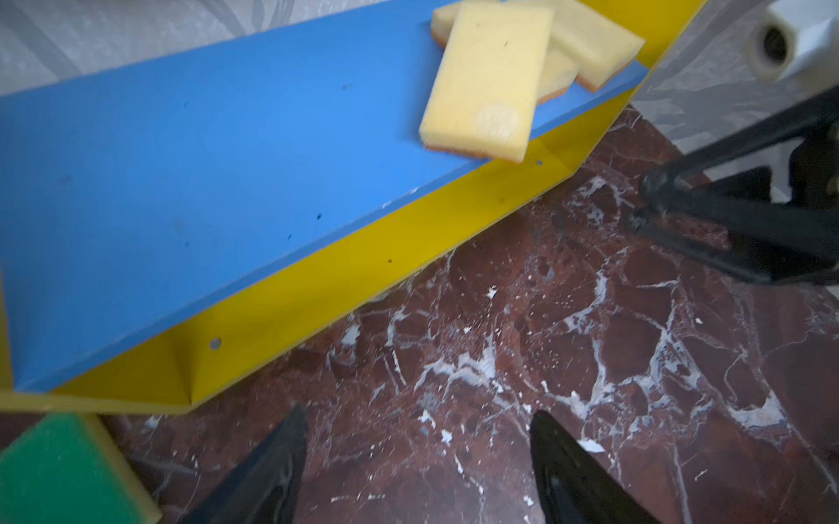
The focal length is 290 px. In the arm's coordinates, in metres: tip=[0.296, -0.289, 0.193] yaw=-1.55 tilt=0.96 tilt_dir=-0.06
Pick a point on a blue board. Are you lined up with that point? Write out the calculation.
Blue board: pixel (182, 158)
Spot straight below the gripper: (391, 430)
Error right in the image ≈ -0.146 m
Error up in the image ≈ 0.147 m
Image right, in the arm's axes = (cos(yaw), sin(yaw)) = (cos(-1.55), sin(-1.55)) = (0.021, -1.000)
Image up, in the arm's axes = (-sin(yaw), cos(yaw)) = (1.000, 0.021)
Move = error right × image right + error up × image up = -0.146 × (0.021, -1.000) + 0.147 × (1.000, 0.021) = (0.144, 0.149) m
New position = tip + move = (0.296, -0.289) + (0.144, 0.149) = (0.440, -0.140) m
Length of the move = √(0.144² + 0.149²) = 0.207 m
Lined up (within 0.02 m)? 0.207 ≥ 0.02, so no
